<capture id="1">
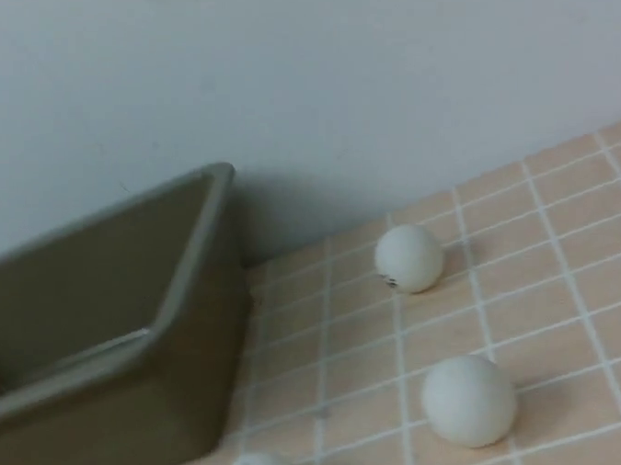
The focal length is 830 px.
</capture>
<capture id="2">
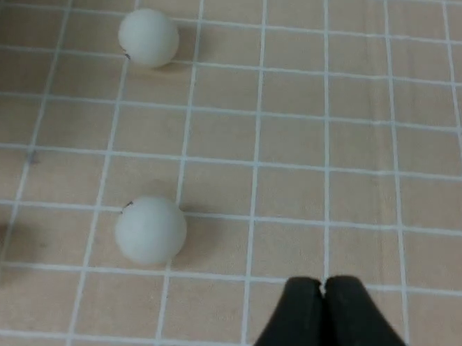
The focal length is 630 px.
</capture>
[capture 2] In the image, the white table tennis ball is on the left.
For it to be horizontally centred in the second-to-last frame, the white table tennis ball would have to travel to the left.
